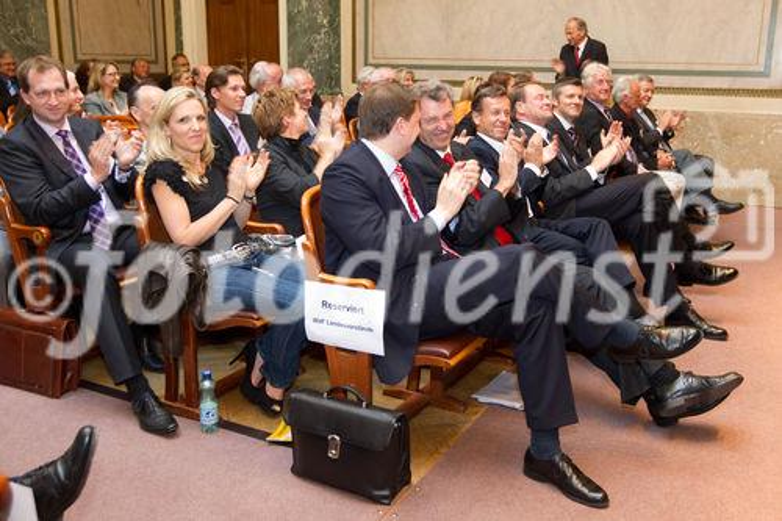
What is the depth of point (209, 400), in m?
2.754
